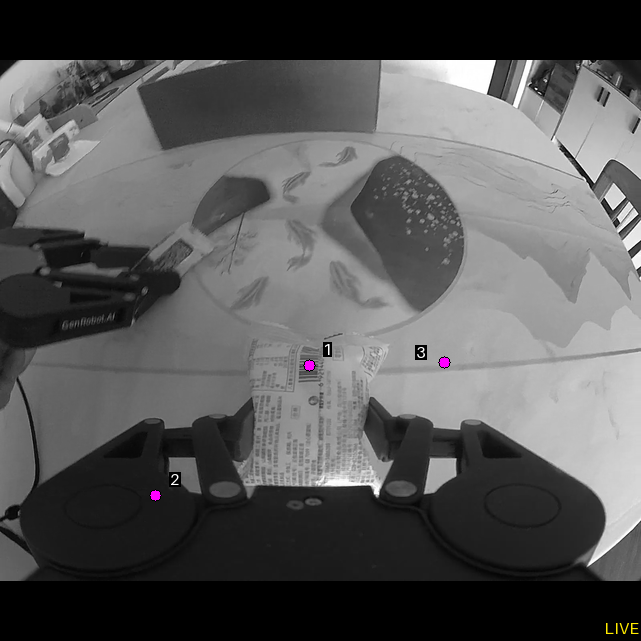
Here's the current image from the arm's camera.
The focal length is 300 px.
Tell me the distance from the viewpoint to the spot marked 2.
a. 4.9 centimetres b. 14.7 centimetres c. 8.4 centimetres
a
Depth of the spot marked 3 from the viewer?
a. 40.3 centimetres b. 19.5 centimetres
b
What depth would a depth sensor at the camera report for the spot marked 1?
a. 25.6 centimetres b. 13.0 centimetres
b
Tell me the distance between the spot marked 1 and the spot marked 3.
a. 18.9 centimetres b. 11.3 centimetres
b
